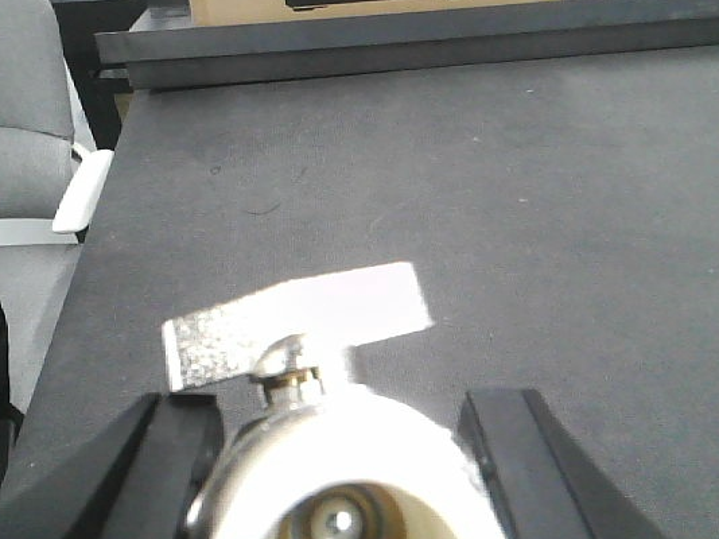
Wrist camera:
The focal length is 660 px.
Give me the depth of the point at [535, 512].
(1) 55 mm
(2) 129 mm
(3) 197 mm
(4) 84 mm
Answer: 4
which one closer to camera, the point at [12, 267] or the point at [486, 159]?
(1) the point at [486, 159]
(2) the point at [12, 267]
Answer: 1
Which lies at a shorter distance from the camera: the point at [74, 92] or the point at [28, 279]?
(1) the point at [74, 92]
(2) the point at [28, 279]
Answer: 2
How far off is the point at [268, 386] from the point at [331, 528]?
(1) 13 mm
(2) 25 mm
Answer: 2
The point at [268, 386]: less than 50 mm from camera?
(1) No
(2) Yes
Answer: 1
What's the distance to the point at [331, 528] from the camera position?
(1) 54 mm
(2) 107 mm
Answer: 2
